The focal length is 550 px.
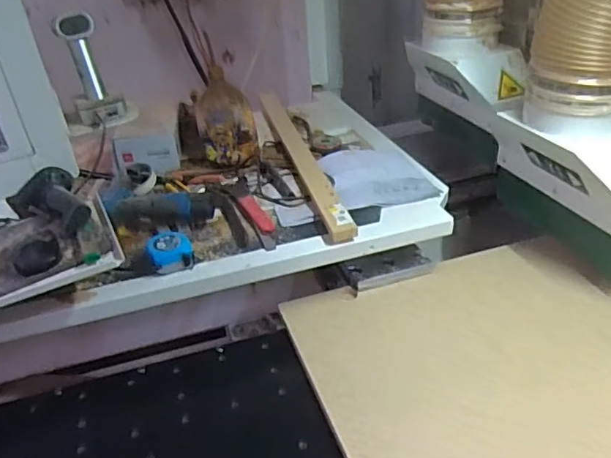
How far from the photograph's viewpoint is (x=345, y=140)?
1282 mm

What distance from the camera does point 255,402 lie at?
31.42 inches

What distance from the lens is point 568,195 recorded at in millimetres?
952

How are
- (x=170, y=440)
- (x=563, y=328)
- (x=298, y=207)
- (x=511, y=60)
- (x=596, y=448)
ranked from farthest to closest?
(x=511, y=60) → (x=298, y=207) → (x=563, y=328) → (x=170, y=440) → (x=596, y=448)

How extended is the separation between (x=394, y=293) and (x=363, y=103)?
1053 millimetres

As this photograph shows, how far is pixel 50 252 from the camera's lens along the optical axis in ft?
2.372

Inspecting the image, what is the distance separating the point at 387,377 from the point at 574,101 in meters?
0.494

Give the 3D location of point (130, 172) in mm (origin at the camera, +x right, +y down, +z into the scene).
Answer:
(-351, -113, 1087)

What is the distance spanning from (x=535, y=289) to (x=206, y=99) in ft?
2.374

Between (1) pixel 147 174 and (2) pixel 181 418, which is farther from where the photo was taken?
(1) pixel 147 174

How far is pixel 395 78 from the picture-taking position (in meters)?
1.864

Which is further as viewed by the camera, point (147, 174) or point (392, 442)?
point (147, 174)

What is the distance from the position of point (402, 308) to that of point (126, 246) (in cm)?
47.4

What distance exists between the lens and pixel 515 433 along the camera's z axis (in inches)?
28.00

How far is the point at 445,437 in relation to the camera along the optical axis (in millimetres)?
712

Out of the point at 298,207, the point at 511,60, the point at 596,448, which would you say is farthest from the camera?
the point at 511,60

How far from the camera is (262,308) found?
1.267 meters

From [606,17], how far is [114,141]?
877mm

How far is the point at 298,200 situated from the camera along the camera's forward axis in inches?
39.85

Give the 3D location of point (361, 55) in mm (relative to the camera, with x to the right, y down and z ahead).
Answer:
(180, -566, 1799)

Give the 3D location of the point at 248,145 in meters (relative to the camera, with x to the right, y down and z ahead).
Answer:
(-0.118, -0.169, 1.115)

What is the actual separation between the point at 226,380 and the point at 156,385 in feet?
0.351

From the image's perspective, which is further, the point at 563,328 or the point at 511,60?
the point at 511,60
